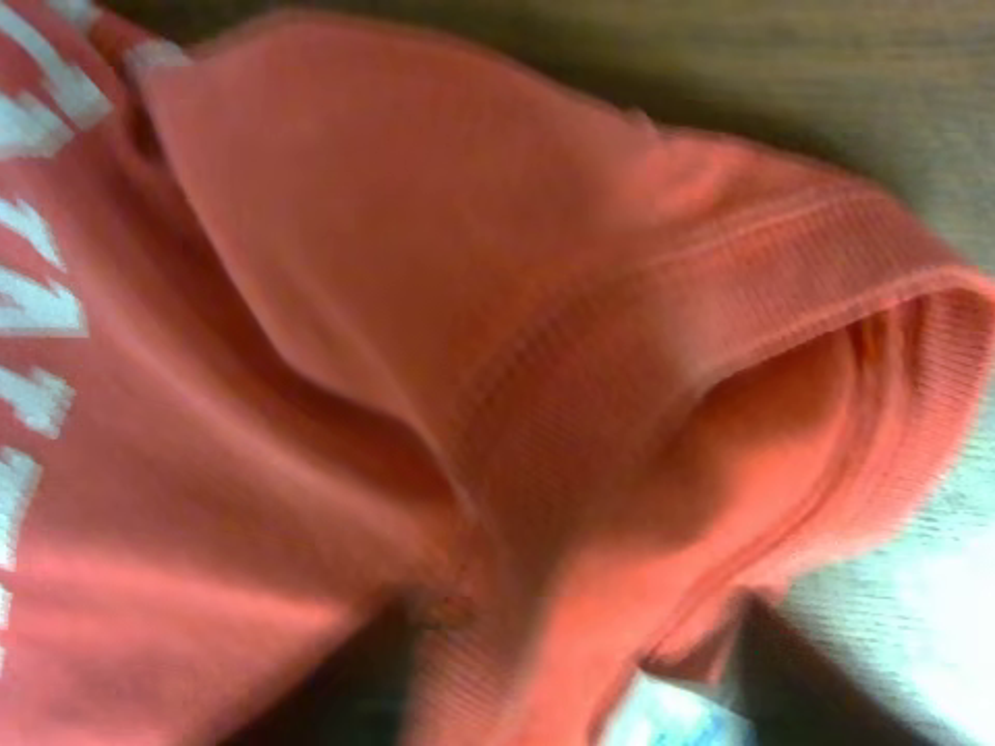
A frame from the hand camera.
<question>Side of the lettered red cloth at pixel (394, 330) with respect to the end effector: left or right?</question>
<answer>left</answer>
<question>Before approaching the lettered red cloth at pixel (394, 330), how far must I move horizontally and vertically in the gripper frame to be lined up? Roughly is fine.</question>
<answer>3 cm left, 3 cm up</answer>
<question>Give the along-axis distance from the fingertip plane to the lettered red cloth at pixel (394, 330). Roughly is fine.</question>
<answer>3 cm</answer>
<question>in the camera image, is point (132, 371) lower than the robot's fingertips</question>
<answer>no</answer>
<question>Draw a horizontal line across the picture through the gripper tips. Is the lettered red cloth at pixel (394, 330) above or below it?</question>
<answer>above</answer>
